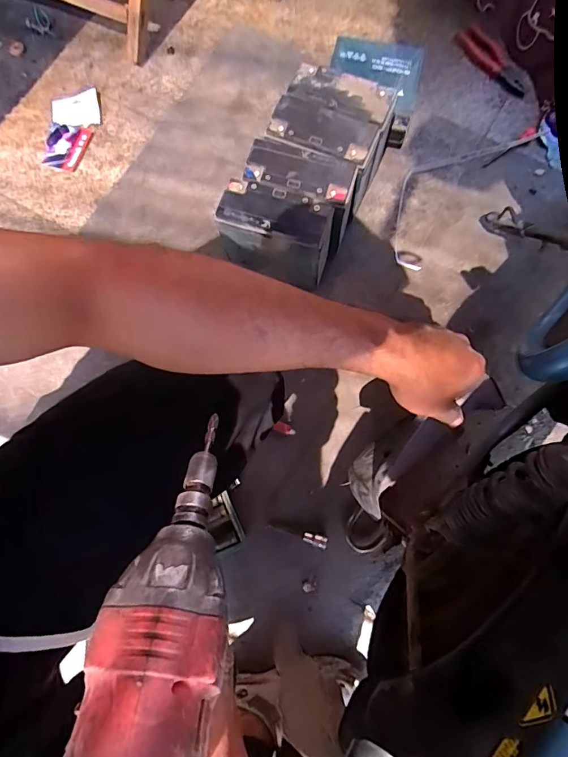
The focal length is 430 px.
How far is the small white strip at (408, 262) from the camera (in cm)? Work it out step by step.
Edges: (395, 257), (422, 264)
Actual span across the line of sight: about 5.3 cm
Span in pixels = sqrt((422 - 395)^2 + (264 - 257)^2) = 28 px
Distance = focal length * actual span / span in pixels = 430 * 5.3 / 28 = 81.4 cm
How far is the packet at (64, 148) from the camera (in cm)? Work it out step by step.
Edges: (71, 127), (62, 171)
Actual span across the line of sight: about 9.4 cm
Span in pixels = sqrt((71 - 62)^2 + (171 - 127)^2) = 45 px
Distance = focal length * actual span / span in pixels = 430 * 9.4 / 45 = 89.8 cm
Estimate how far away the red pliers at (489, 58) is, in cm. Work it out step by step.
Edges: (456, 34), (525, 91)
Actual span across the line of sight: about 19.2 cm
Span in pixels = sqrt((525 - 456)^2 + (91 - 34)^2) = 89 px
Distance = focal length * actual span / span in pixels = 430 * 19.2 / 89 = 92.8 cm
